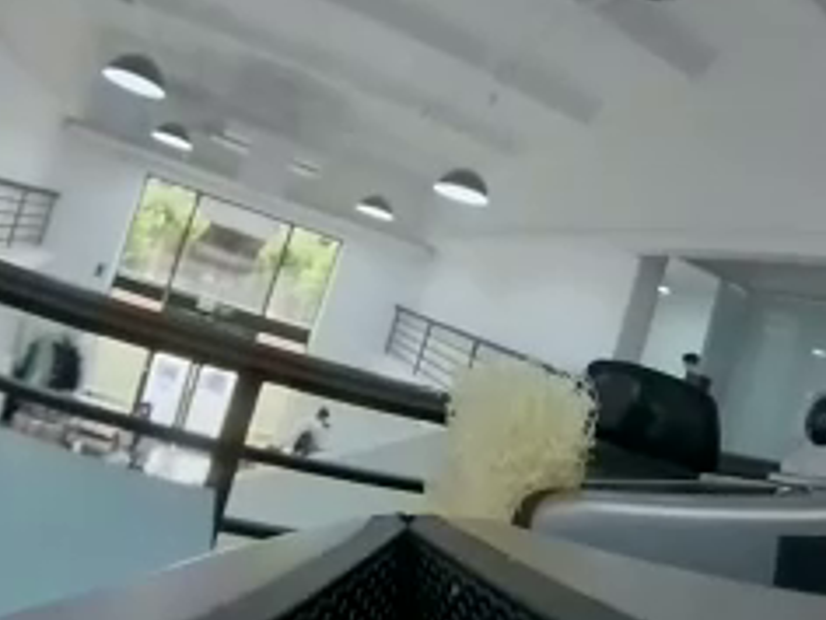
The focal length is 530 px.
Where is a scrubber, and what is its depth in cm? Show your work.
Position in the image: (509, 436)
Edge pixels: (444, 429), (587, 464)
Size in pixels = √((587 − 444)² + (464 − 429)²) = 147 px
True size ≈ 3.9 cm
Depth = focal length × true size / size in pixels = 530 × 3.9 / 147 = 14.1 cm
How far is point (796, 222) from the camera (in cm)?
313.3
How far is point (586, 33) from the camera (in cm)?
404.7
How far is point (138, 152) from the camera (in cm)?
702.8
